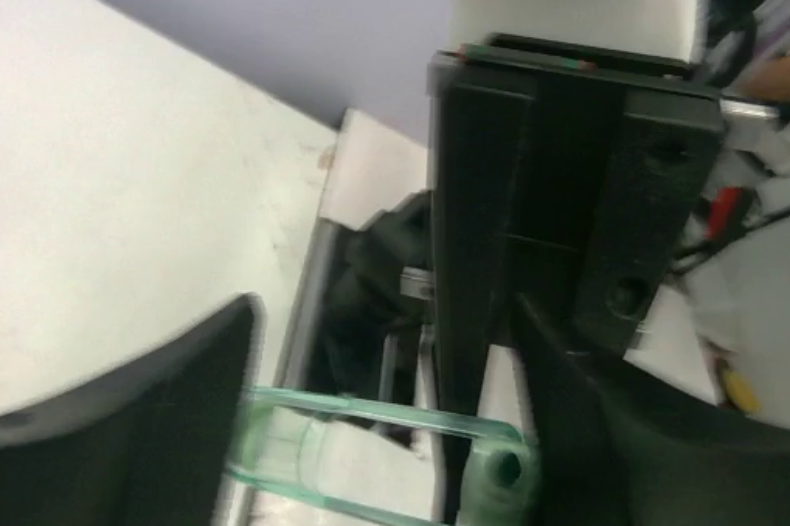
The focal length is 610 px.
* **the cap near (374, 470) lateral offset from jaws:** 2.1 centimetres to the left.
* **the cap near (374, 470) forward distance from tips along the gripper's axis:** 9.6 centimetres.
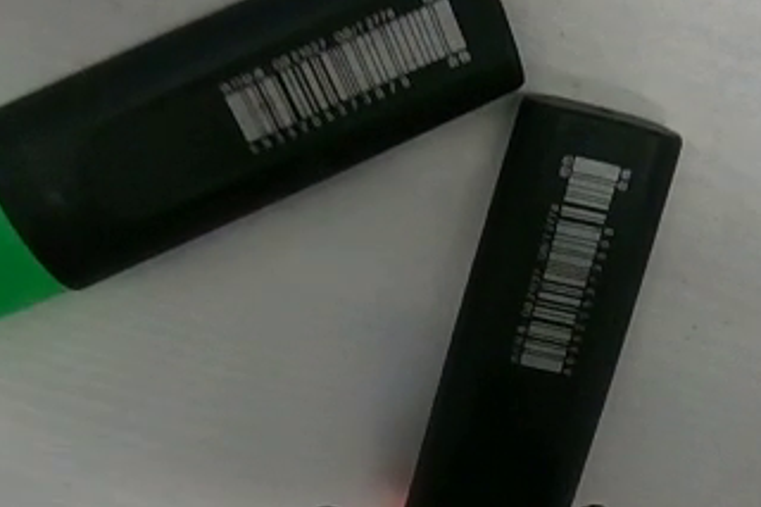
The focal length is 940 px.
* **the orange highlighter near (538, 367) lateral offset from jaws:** 1.2 centimetres to the right.
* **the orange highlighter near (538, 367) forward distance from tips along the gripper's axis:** 1.2 centimetres.
